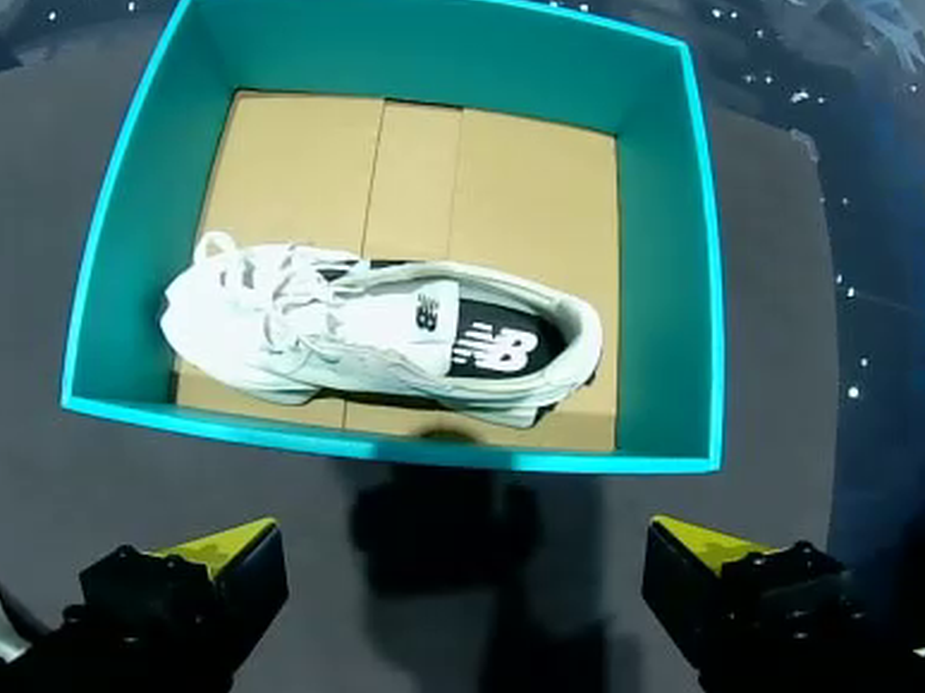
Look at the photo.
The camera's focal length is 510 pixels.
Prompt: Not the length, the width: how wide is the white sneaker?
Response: 7.6 centimeters.

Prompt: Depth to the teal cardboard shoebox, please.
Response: 33.7 centimeters.

